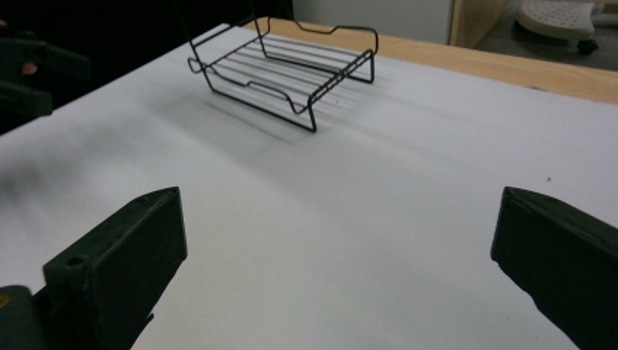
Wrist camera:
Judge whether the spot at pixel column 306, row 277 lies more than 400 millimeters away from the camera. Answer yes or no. No.
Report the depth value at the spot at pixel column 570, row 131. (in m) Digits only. 0.269
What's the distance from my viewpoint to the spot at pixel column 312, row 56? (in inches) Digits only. 18.3
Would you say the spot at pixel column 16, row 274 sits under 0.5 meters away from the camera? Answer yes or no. Yes.
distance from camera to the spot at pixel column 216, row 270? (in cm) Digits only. 23.9
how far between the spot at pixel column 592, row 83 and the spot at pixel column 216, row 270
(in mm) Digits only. 418
